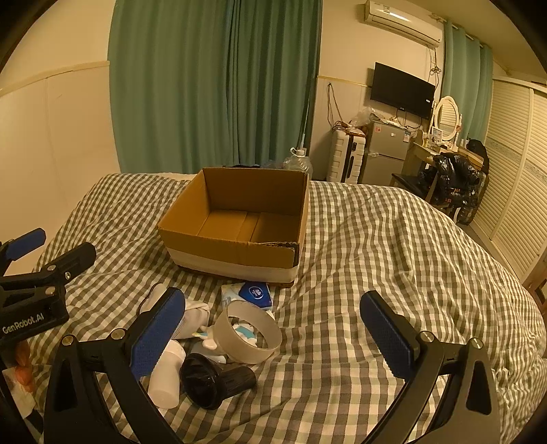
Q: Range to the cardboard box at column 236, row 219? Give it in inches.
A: It's about 18.2 inches away.
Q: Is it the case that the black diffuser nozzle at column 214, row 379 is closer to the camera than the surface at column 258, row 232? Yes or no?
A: yes
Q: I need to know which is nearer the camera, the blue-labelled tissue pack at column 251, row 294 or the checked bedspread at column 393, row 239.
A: The blue-labelled tissue pack, by the look of it.
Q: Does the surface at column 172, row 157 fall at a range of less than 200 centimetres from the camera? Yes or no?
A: yes
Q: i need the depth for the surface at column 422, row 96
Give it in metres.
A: Roughly 1.483 metres.
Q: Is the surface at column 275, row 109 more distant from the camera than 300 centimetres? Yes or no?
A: no
